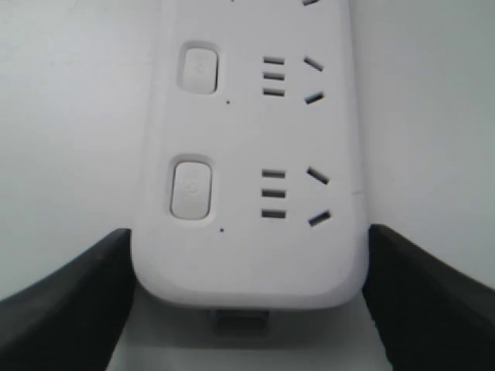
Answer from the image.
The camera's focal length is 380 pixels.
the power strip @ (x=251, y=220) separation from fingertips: 1.8 centimetres
